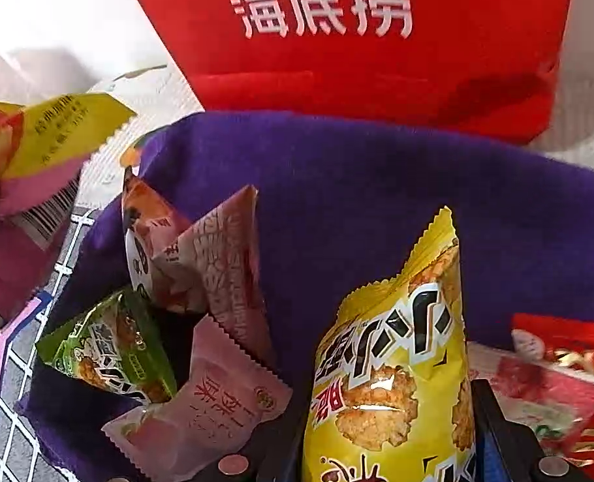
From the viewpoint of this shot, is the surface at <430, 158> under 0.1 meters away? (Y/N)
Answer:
N
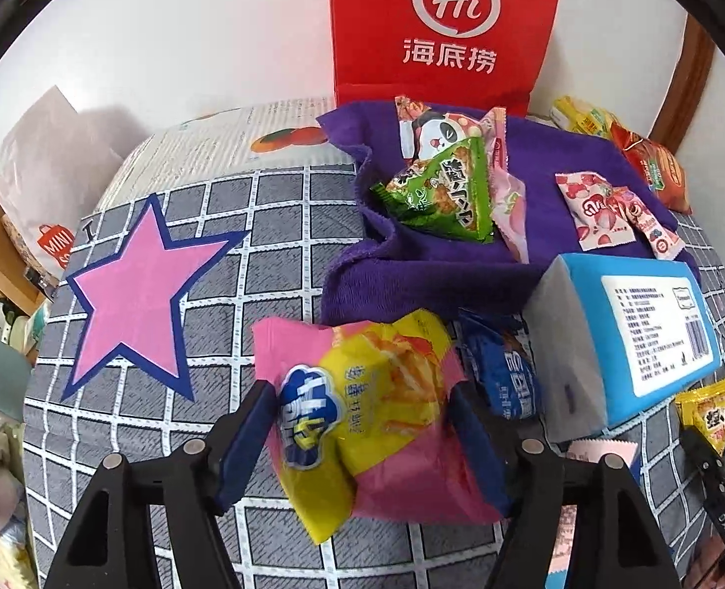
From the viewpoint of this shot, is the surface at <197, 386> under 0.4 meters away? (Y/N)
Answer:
Y
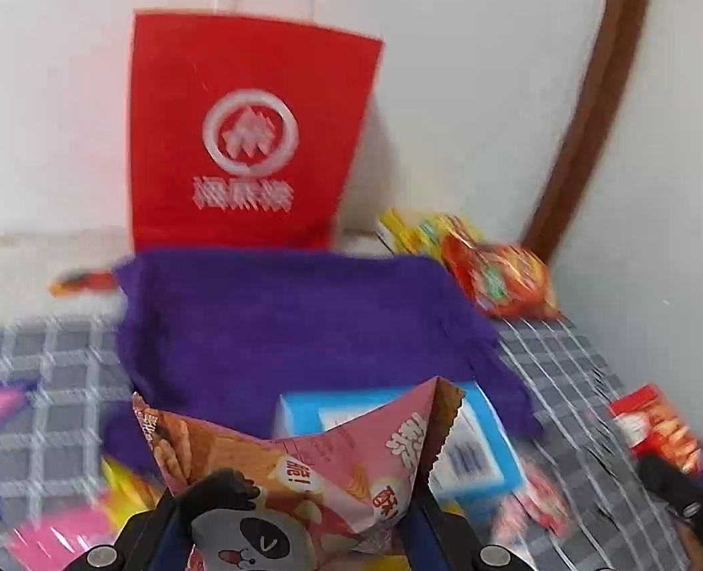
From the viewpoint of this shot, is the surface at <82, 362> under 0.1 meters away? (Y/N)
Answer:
N
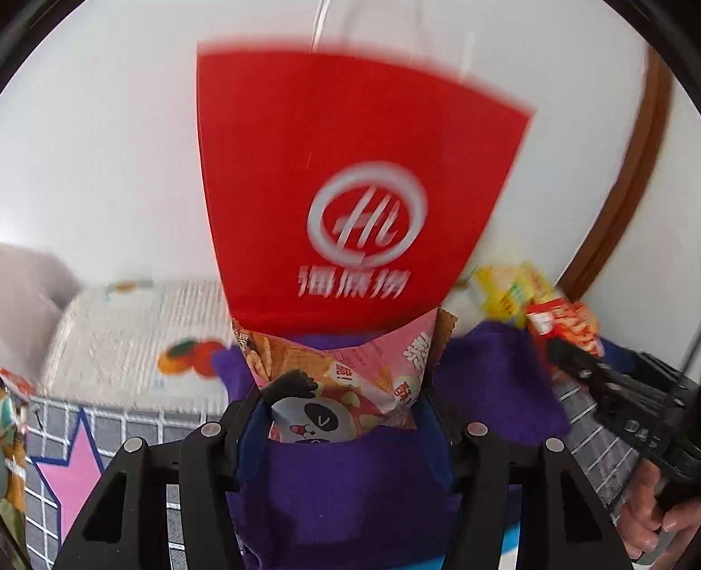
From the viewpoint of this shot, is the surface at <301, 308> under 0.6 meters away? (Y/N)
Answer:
Y
